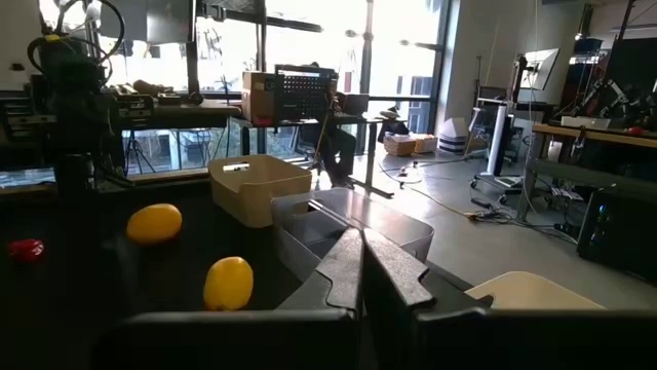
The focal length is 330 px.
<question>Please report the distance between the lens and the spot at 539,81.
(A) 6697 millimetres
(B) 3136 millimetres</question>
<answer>B</answer>
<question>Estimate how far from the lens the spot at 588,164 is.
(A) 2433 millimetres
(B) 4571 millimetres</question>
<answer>A</answer>
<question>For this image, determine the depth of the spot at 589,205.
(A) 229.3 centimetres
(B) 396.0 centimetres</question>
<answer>A</answer>
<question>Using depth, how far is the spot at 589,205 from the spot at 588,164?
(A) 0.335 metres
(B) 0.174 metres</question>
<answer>A</answer>
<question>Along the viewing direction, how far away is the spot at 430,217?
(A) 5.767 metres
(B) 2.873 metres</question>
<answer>B</answer>
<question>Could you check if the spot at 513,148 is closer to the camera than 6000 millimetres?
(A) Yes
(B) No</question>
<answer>A</answer>
